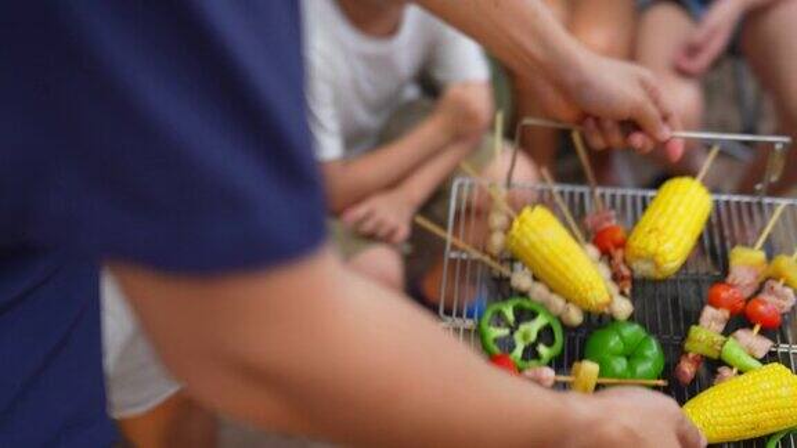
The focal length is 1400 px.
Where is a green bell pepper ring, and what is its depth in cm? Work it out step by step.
Position in the image: (520, 332)
Edge pixels: (479, 320), (563, 344)
Span in the image = √((563 − 479)² + (344 − 320)²) = 87 px
Actual span ≈ 7.5 cm
Depth = focal length × actual span / span in the image = 1400 × 7.5 / 87 = 120.7 cm
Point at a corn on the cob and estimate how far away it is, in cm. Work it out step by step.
Position in the image: (556, 259)
Edge pixels: (518, 217), (605, 309)
Span in the image = √((605 − 518)² + (309 − 217)²) = 127 px
Actual span ≈ 11.0 cm
Depth = focal length × actual span / span in the image = 1400 × 11.0 / 127 = 121.3 cm
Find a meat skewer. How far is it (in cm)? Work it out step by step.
Position in the image: (732, 303)
Edge pixels: (688, 383), (779, 206)
Span in the image = √((779 − 688)² + (383 − 206)²) = 199 px
Actual span ≈ 17.1 cm
Depth = focal length × actual span / span in the image = 1400 × 17.1 / 199 = 120.3 cm
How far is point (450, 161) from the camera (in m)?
1.63
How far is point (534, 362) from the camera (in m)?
1.18
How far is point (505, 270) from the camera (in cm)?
125.1
